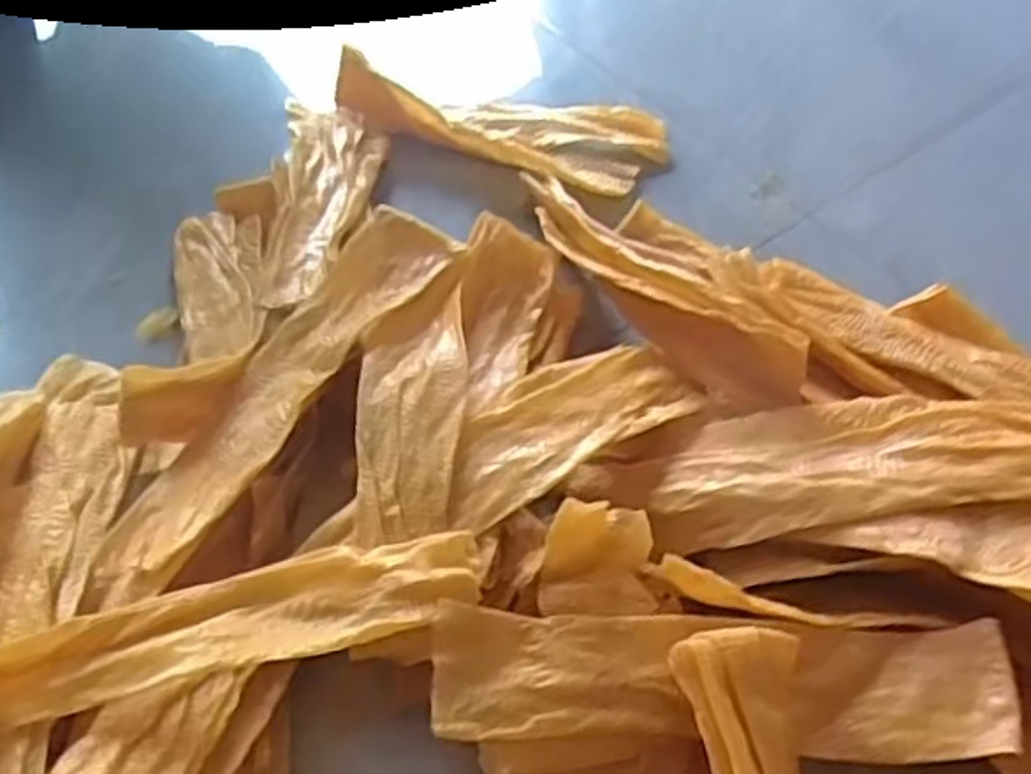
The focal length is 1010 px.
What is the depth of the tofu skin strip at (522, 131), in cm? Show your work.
Endpoints: (335, 90), (667, 162)
True span ≈ 34.0 cm
Apparent span = √((667 - 335)² + (162 - 90)²) = 340 px
Depth = focal length · true span / apparent span = 1010 · 34.0 / 340 = 101.0 cm
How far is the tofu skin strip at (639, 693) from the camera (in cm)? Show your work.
Endpoints: (433, 679), (1016, 697)
True span ≈ 35.2 cm
Apparent span = √((1016 - 433)² + (697 - 679)²) = 583 px
Depth = focal length · true span / apparent span = 1010 · 35.2 / 583 = 61.0 cm
